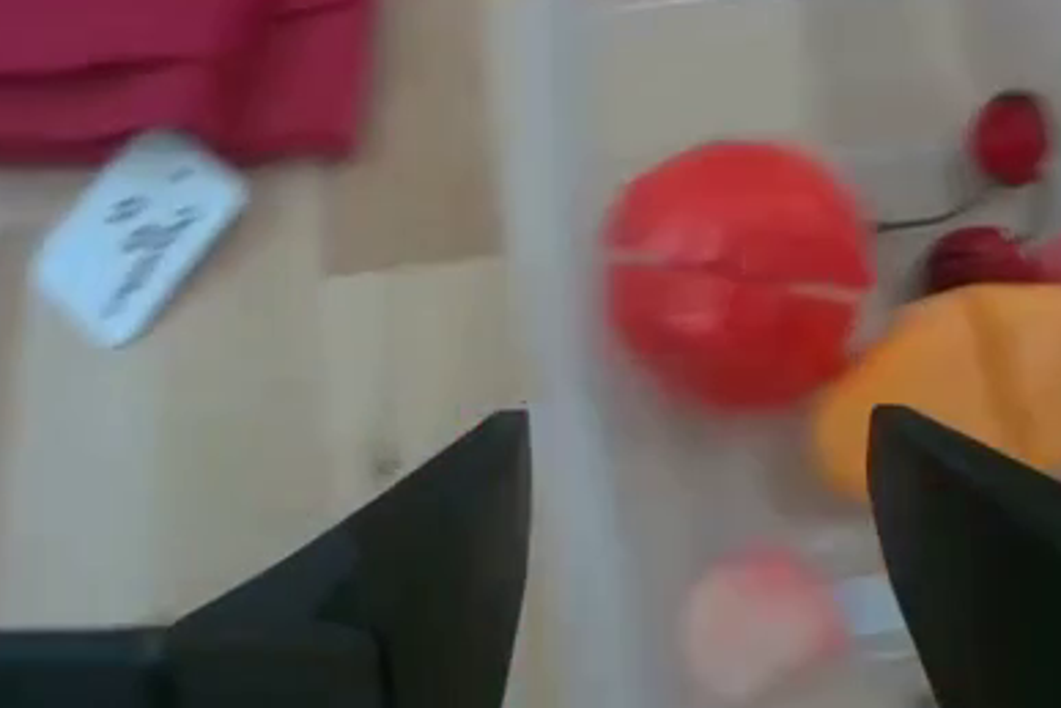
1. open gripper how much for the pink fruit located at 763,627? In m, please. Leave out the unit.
0.035
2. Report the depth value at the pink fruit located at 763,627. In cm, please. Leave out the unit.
19.7
